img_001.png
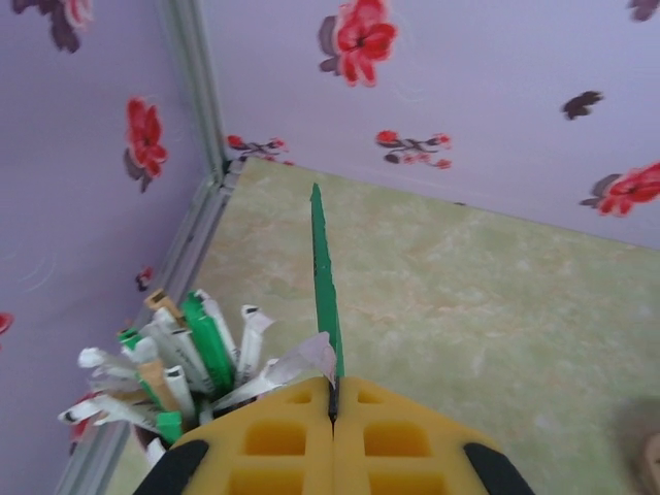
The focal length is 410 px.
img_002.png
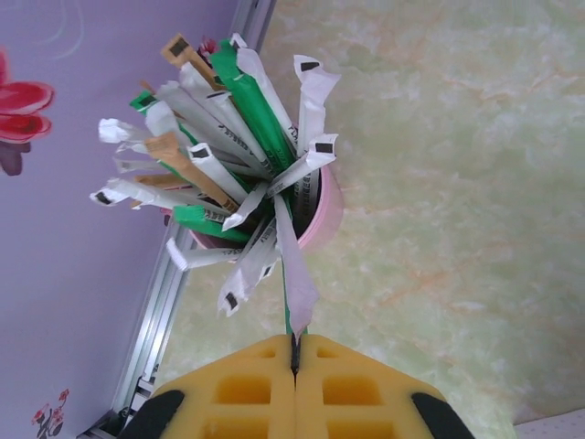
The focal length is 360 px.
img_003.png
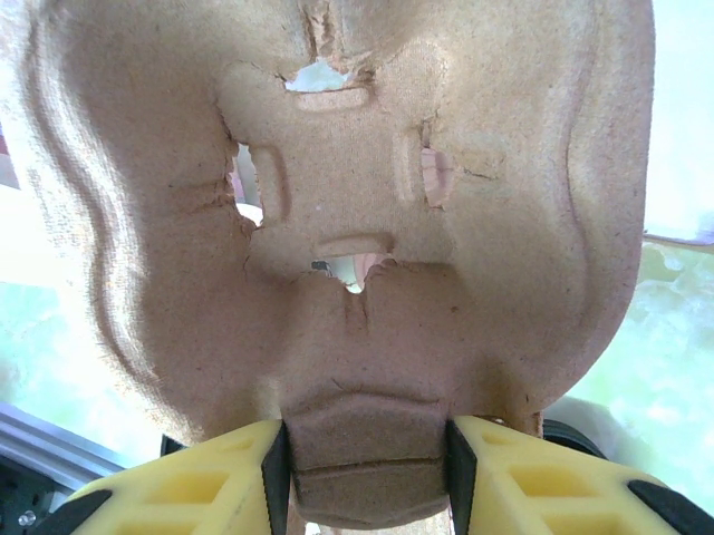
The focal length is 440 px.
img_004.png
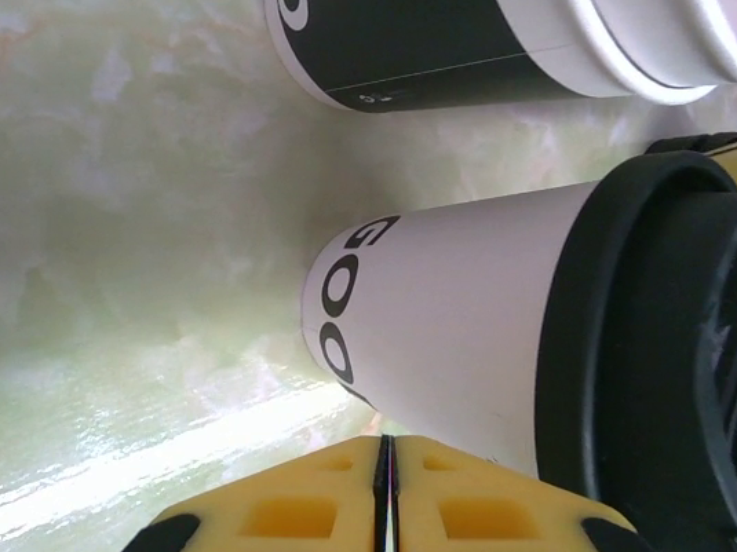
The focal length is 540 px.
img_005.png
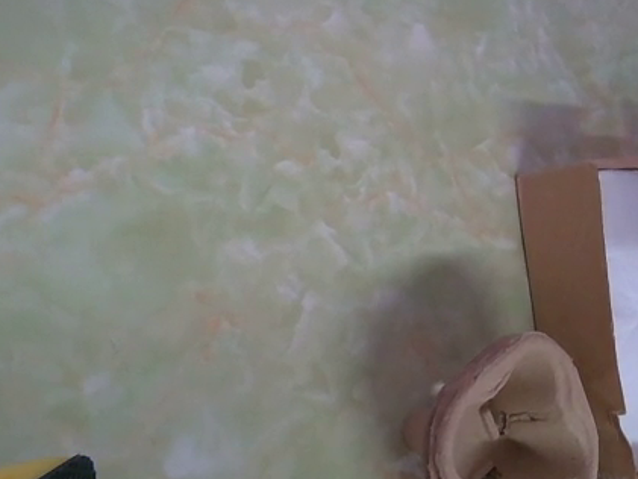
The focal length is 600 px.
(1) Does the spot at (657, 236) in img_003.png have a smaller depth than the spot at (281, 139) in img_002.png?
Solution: No
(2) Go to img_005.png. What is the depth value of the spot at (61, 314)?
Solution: 8.9 inches
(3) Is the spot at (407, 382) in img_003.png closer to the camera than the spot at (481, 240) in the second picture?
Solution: Yes
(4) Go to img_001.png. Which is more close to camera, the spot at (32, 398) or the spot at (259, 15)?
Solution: The spot at (32, 398)
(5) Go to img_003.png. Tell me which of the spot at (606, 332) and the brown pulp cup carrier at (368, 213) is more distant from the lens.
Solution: The brown pulp cup carrier at (368, 213)
